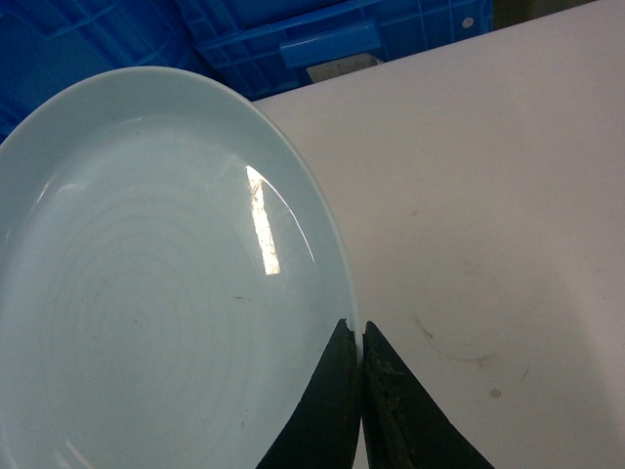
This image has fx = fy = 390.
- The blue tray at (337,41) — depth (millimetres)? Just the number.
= 399
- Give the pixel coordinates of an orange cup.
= not found
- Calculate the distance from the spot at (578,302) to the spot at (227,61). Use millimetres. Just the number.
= 421
